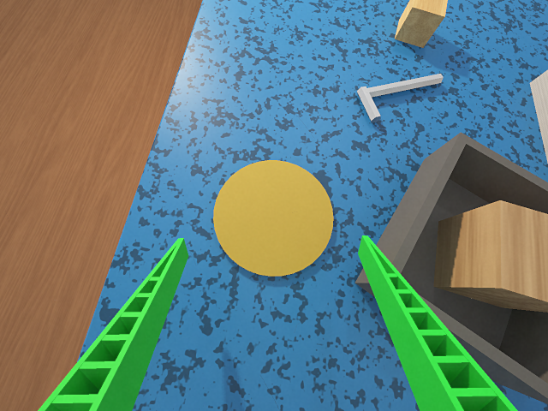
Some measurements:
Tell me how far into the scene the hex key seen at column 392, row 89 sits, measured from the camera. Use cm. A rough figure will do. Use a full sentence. By my estimate, the hex key seen at column 392, row 89 is 22 cm from the camera.
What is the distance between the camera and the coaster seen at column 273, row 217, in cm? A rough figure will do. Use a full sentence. The coaster seen at column 273, row 217 lies at roughly 18 cm from the camera.
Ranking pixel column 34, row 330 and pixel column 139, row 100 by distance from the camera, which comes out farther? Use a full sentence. As for pixel column 34, row 330 and pixel column 139, row 100, the farther away is pixel column 139, row 100.
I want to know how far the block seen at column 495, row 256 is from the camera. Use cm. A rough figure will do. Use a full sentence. The block seen at column 495, row 256 sits 13 cm from the camera.
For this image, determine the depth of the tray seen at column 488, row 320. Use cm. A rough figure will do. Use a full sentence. The distance from the camera to the tray seen at column 488, row 320 is 16 cm.
